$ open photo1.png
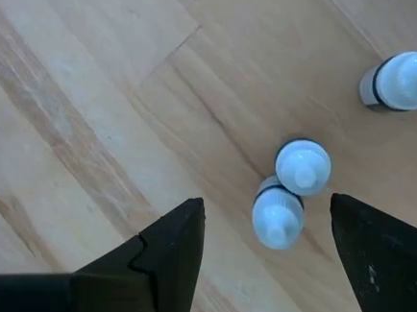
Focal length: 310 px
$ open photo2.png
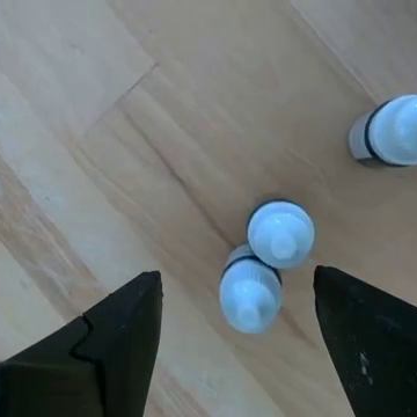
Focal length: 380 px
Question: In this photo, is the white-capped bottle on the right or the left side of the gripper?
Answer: Right.

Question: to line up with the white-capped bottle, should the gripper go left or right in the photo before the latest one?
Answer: Right.

